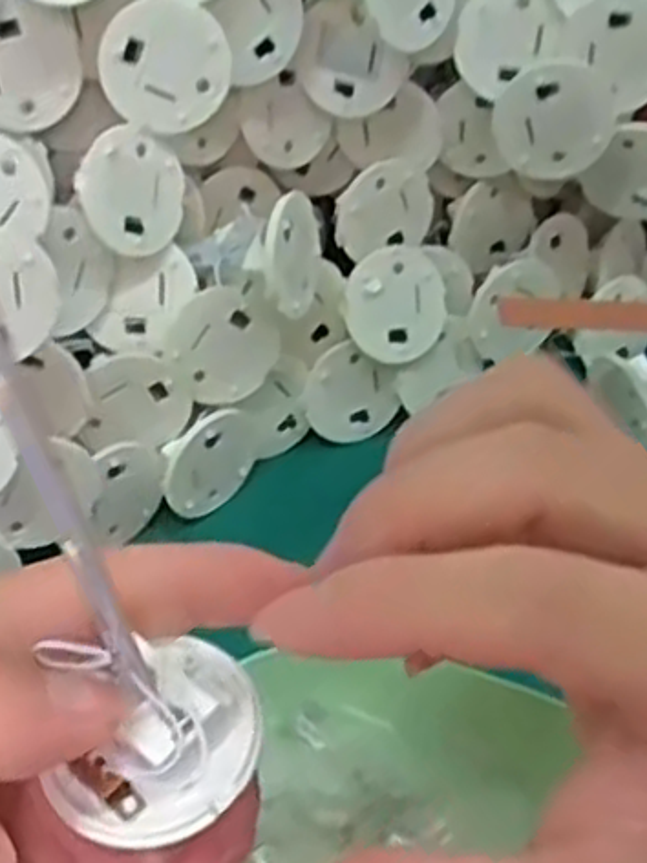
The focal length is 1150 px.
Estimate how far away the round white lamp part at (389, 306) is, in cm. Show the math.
Edge pixels: (395, 245), (395, 365)
Physical size ≈ 4.1 cm
Size in the image = 365 - 245 = 120 px
Distance = focal length · physical size / size in the image = 1150 · 4.1 / 120 = 39.3 cm
